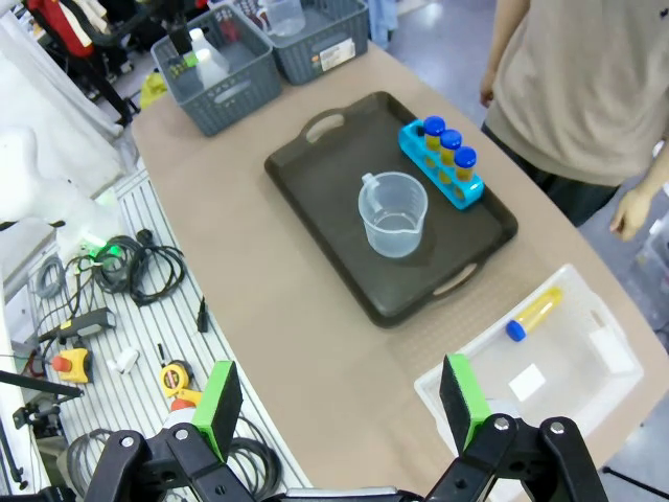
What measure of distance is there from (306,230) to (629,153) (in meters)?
0.657

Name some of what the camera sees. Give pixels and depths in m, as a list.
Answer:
- tabletop [261, 273]: 0.638 m

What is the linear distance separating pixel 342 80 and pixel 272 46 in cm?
17.7

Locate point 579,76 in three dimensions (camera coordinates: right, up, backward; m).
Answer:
(0.422, 0.313, -0.506)

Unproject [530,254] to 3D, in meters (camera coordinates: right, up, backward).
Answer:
(0.322, 0.006, -0.570)

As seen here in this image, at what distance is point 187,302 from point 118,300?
0.210 metres

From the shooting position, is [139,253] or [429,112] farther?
[139,253]

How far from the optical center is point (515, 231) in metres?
0.559

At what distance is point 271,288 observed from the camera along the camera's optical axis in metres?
0.626

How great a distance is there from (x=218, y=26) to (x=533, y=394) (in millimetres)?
1054

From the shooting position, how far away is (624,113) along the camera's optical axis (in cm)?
49.5

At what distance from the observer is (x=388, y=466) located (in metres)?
0.496

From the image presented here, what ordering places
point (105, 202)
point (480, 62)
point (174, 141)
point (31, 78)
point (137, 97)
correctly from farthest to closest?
point (137, 97), point (480, 62), point (31, 78), point (105, 202), point (174, 141)

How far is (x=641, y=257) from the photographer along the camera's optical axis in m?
1.316

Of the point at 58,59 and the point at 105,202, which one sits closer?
the point at 105,202

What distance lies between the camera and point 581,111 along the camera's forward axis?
1.817 feet

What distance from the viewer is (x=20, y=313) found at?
3.073 feet

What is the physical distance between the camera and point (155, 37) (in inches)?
91.23
